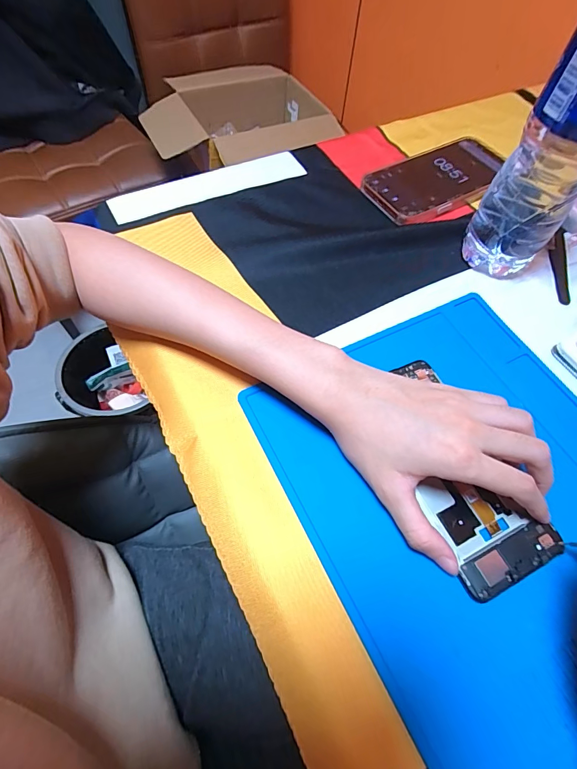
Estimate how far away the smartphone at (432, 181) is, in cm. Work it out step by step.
Edges: (375, 206), (502, 159)
Actual span parallel to the image plane ≈ 14.4 cm
Apparent span = sqrt((502 - 375)^2 + (206 - 159)^2) = 135 px
Focal length ≈ 380 px
Depth = focal length * actual span / apparent span = 380 * 14.4 / 135 = 40.5 cm
